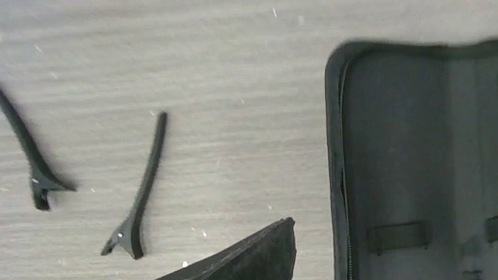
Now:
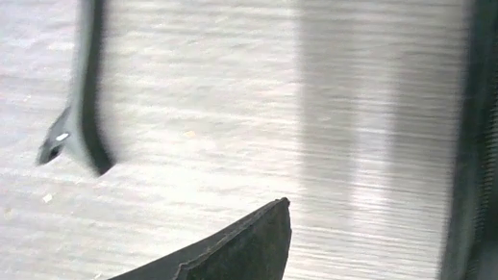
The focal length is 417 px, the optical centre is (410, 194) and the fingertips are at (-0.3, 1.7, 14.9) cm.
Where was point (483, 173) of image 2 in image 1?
[346, 207]
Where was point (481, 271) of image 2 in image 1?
[360, 268]
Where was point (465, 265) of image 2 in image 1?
[349, 264]
